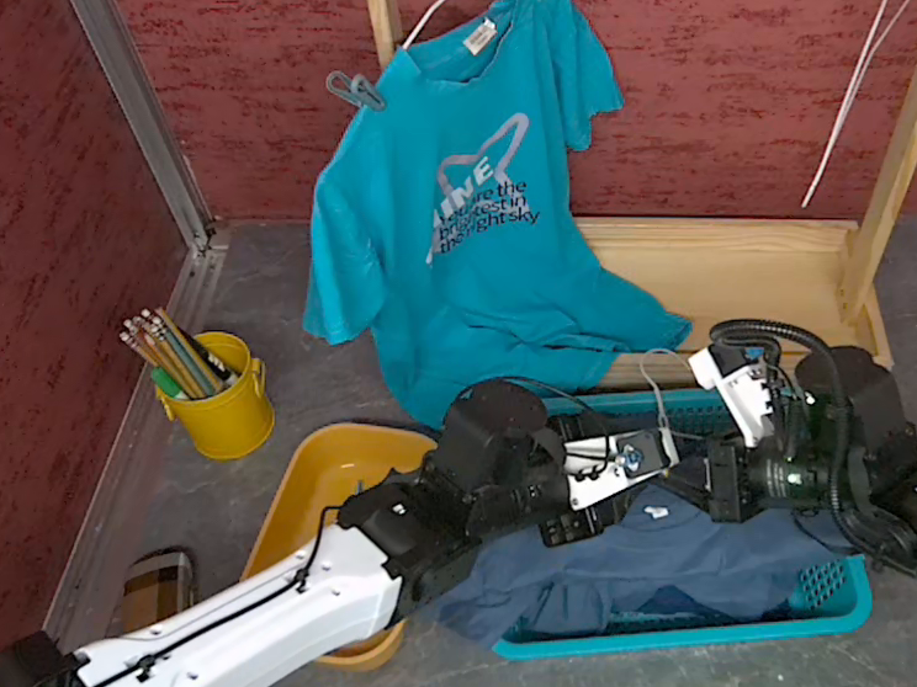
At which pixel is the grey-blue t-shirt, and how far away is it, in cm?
(503, 585), 78.8 cm
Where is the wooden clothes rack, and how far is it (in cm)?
(810, 289), 114.8 cm
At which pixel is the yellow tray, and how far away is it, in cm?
(327, 466), 96.9 cm
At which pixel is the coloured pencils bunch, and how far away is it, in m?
(184, 366), 0.926 m
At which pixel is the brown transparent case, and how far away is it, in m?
(155, 584), 0.869 m
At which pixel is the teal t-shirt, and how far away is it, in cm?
(455, 229), 99.7 cm
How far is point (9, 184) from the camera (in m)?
0.870
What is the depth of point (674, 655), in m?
0.867
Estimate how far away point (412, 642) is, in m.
0.869
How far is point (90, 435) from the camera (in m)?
1.026
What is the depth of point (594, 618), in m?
0.829
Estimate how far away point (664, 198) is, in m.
1.234
